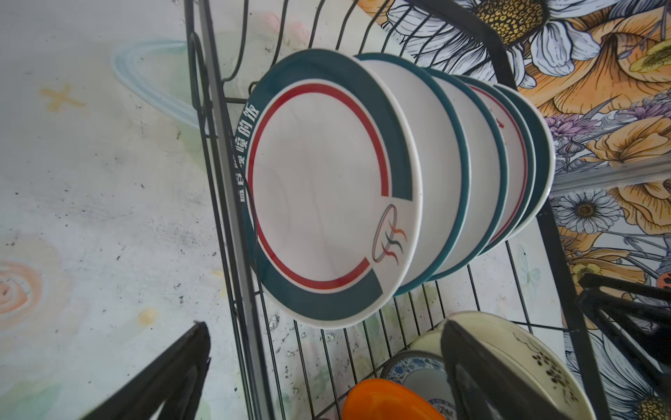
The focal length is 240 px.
does the white green-rimmed plate near column 504, row 111 fall within 40 centimetres of gripper tips
A) Yes B) No
Answer:
A)
Fingertips to the orange plate near column 378, row 400, what's the distance?
A) 52.1 centimetres B) 28.1 centimetres C) 96.3 centimetres D) 15.2 centimetres
Answer:
D)
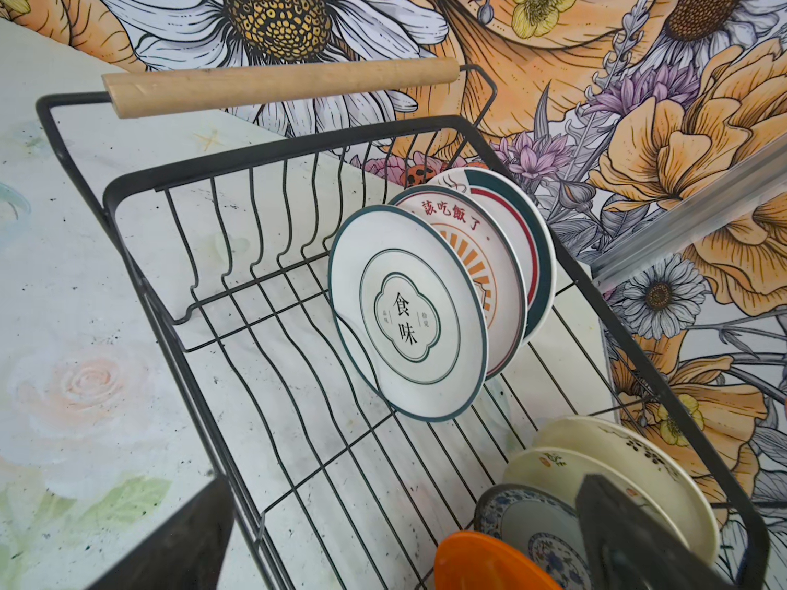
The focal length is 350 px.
does the orange plate near column 478, row 562 fall within 50 centimetres of gripper tips
A) Yes B) No
Answer:
A)
Fingertips to the blue patterned plate near column 519, row 515, what's the distance?
A) 107.8 centimetres B) 25.5 centimetres C) 41.2 centimetres D) 66.7 centimetres
Answer:
B)
